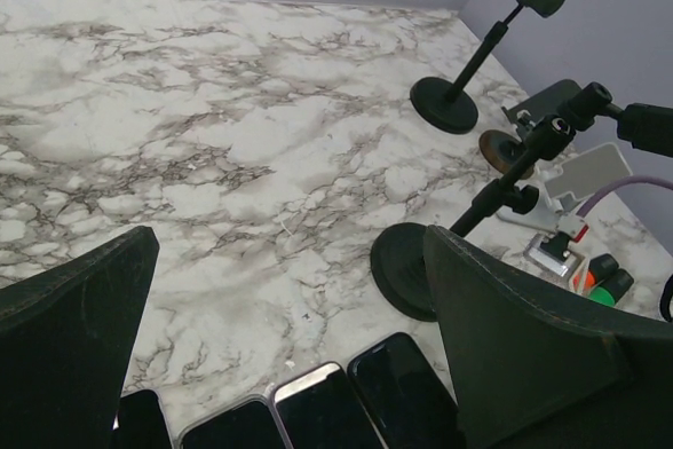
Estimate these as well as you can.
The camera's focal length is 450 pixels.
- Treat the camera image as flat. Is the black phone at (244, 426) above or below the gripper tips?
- below
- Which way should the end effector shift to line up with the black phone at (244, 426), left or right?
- left
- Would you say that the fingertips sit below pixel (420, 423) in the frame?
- no
